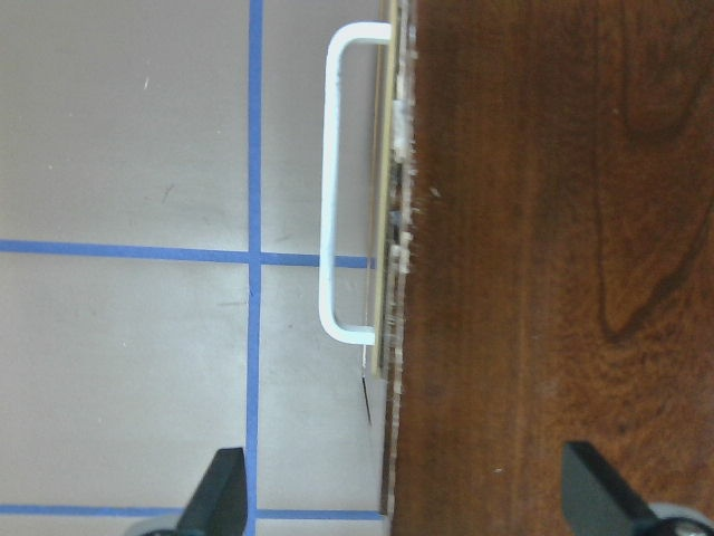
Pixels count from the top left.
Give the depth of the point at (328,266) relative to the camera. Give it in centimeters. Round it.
29 centimeters
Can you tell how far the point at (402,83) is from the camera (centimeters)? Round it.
21 centimeters
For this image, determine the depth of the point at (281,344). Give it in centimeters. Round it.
45 centimeters
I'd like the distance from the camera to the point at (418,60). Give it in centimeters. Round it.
21 centimeters
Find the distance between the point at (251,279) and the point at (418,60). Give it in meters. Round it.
0.27 meters
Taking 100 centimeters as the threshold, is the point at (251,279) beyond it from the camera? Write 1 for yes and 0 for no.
0
